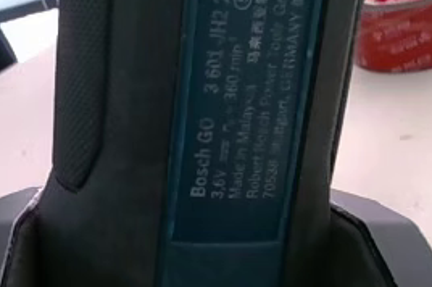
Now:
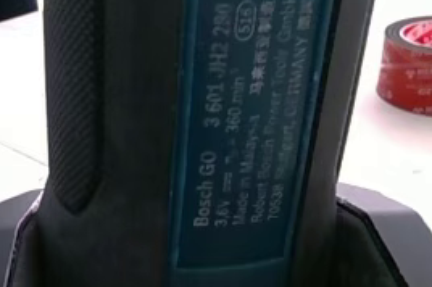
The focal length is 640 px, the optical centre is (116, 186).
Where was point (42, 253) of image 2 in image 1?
on the gripper
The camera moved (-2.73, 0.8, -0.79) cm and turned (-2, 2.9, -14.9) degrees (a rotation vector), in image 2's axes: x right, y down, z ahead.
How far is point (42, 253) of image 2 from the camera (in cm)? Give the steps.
In image 1: it moves with the camera, so can't triangulate
Depth by eye: about 8.1 cm
